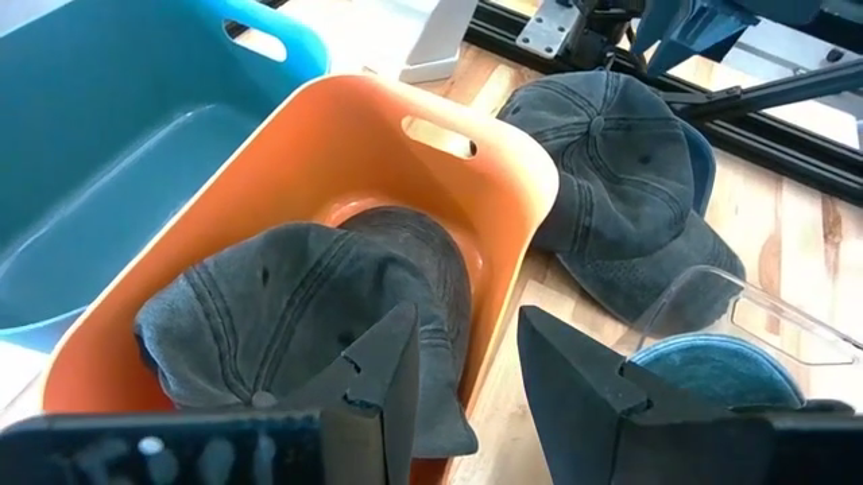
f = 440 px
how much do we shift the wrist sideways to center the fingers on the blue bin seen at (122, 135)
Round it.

11 in to the left.

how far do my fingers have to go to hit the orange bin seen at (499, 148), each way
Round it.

1 in to the right, 1 in up, 9 in forward.

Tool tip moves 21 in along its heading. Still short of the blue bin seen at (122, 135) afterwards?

No.

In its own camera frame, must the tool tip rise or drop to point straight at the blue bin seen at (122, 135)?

Up.

